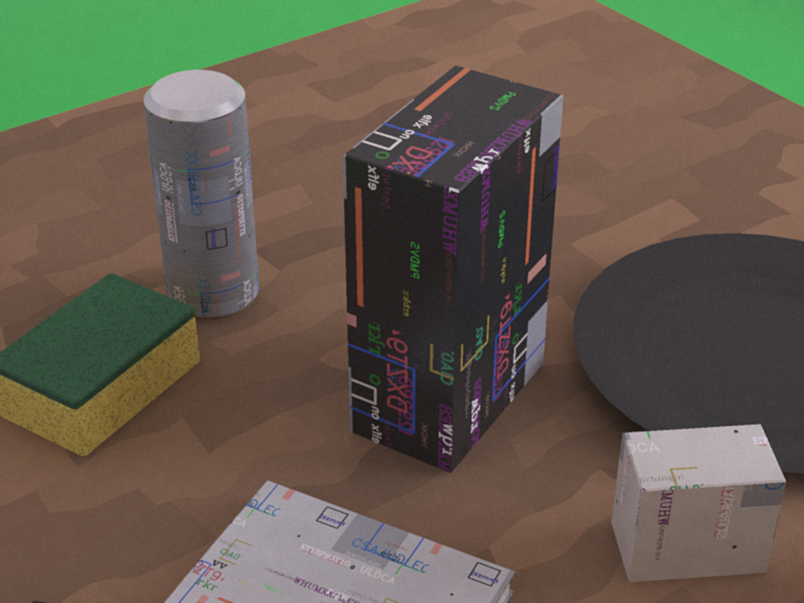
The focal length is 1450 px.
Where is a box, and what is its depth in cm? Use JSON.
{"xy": [696, 502], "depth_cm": 63.3}
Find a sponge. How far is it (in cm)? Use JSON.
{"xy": [96, 363], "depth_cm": 72.8}
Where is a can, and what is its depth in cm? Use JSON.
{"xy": [203, 191], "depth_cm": 76.5}
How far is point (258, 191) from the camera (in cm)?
92.9
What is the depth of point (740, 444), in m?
0.649
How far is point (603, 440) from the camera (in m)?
0.738
